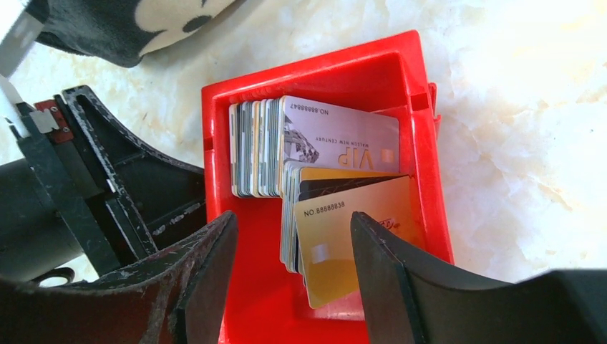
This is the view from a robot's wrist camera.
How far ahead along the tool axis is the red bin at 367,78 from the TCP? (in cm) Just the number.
5.9
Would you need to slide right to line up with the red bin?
yes
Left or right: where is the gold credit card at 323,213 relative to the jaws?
right
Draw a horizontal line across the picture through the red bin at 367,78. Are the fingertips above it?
no
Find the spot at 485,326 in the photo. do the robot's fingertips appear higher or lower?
higher
